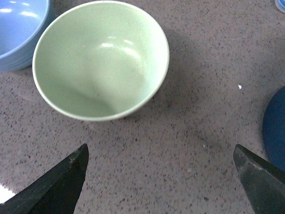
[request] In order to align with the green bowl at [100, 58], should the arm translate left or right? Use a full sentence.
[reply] In this image, the green bowl at [100, 58] sits on the gripper's left.
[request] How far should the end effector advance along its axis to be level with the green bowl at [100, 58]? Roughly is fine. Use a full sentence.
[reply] Moving straight along its axis, the tool tip reaches the level of the green bowl at [100, 58] after 16 cm.
